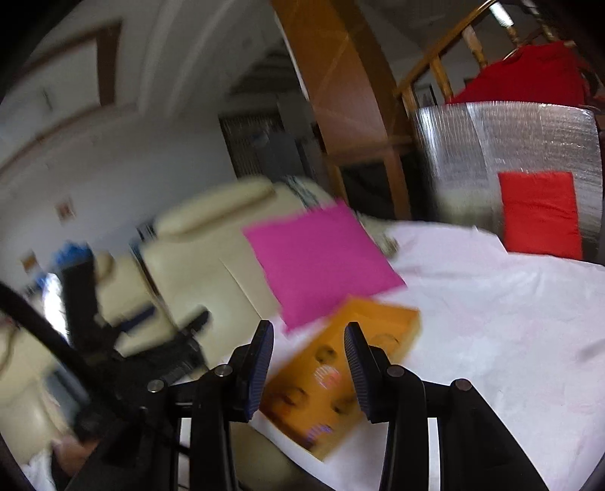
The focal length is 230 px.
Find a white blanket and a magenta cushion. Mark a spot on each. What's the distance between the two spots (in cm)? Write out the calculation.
White blanket: pixel (473, 290), depth ≈ 52.4 cm
Magenta cushion: pixel (318, 258), depth ≈ 66.8 cm
Difference across the image ≈ 44.3 cm
Depth difference = 66.8 - 52.4 = 14.4 cm
Total distance = √(difference across the image² + depth difference²) = √(44.3² + 14.4²) = 46.6 cm
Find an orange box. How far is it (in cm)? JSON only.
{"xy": [309, 399], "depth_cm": 40.7}
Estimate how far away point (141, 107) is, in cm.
216.1
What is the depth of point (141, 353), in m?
0.138
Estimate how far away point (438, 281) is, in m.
0.626
